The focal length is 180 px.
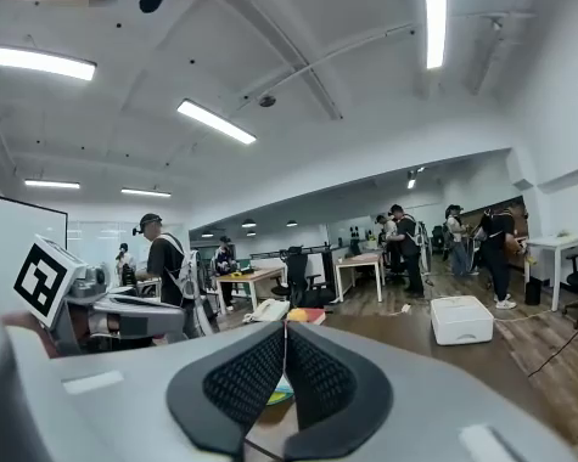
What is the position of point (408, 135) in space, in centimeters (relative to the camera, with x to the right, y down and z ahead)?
(194.9, -157.6, 249.4)

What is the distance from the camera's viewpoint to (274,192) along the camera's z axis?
12.735ft

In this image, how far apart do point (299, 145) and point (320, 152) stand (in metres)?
0.50

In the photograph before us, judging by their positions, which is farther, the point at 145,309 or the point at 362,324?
the point at 362,324

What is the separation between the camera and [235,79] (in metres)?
2.11

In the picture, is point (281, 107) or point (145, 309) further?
point (281, 107)

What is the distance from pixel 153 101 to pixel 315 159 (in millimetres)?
2931

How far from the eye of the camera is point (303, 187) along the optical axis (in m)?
3.52

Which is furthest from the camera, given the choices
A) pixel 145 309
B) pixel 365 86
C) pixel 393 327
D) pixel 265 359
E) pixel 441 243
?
pixel 441 243

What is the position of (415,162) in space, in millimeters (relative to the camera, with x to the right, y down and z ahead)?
(1993, -1094, 2456)

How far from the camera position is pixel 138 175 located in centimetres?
385.7

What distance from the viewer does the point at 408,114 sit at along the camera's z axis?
2462 mm

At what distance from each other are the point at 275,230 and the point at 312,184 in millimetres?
2593

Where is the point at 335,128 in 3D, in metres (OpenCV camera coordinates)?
(0.872, -1.952, 3.157)

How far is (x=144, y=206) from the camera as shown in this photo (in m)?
4.21

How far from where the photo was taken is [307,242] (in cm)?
539.0

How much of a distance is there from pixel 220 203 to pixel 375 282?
4.45 meters

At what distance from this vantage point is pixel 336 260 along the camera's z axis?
11.016ft

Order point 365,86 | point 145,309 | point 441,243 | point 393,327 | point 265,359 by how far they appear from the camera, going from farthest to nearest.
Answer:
point 441,243, point 365,86, point 393,327, point 145,309, point 265,359

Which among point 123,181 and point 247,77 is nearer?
point 247,77

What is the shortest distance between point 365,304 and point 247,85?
3.96 meters

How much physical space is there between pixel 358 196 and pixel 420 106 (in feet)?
10.23

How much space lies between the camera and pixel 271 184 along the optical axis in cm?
390.3
